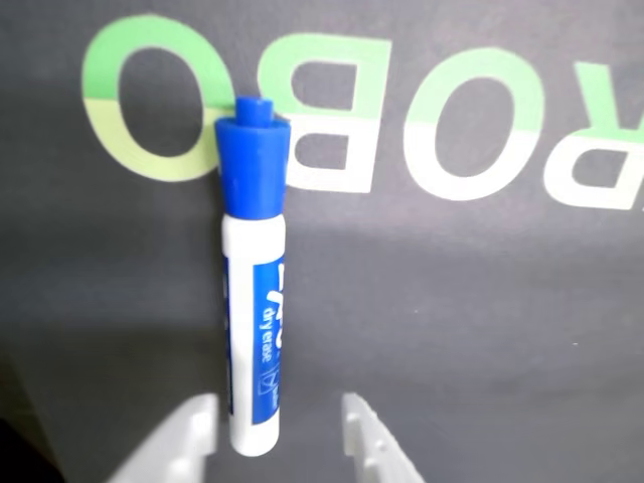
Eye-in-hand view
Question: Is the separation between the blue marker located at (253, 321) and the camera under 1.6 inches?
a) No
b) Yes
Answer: a

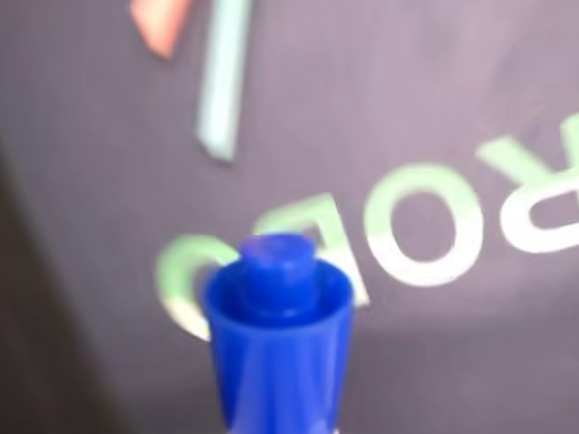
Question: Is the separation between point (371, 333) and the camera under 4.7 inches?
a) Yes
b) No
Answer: b

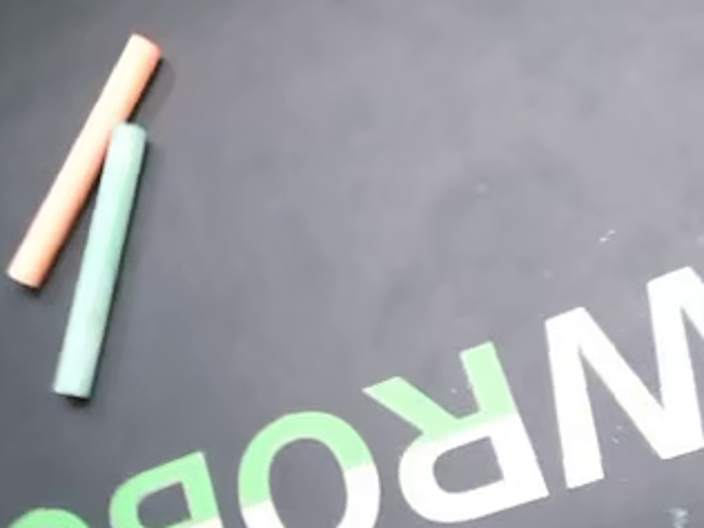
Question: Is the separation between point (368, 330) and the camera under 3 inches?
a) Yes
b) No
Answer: b

